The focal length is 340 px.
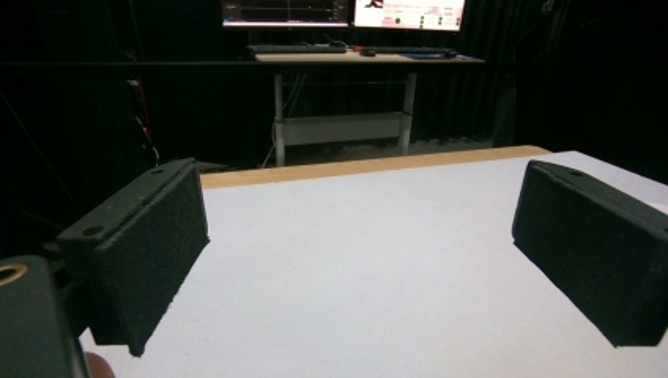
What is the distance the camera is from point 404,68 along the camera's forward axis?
4.341ft

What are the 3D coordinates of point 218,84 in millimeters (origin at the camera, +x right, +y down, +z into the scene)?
(-673, -609, 1977)

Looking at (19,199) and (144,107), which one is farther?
(144,107)

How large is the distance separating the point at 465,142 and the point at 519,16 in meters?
0.947

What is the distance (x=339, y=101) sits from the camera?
2.324 m

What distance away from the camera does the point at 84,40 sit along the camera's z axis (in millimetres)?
1230

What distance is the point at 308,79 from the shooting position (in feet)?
7.228

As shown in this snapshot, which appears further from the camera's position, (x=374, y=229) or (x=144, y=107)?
(x=144, y=107)

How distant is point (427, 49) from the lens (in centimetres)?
172.5

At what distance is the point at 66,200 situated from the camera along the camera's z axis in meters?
1.290

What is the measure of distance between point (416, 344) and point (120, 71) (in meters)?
1.135

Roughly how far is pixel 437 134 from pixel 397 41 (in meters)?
0.995

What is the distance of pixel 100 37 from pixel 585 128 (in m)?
1.861

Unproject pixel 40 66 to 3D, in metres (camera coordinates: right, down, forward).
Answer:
(-0.845, -0.352, 0.975)

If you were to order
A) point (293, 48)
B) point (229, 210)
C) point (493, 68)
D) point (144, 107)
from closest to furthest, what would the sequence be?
point (229, 210), point (493, 68), point (293, 48), point (144, 107)

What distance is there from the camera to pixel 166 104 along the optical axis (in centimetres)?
199.8

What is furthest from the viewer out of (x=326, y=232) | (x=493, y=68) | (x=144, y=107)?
(x=144, y=107)

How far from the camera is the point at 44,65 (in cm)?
97.5

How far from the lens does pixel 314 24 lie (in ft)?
5.535

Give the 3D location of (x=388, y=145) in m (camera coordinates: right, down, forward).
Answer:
(0.426, -0.344, 2.697)

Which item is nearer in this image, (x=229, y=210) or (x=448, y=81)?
(x=229, y=210)

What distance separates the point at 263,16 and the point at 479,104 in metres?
1.842

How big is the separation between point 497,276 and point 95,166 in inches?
59.69
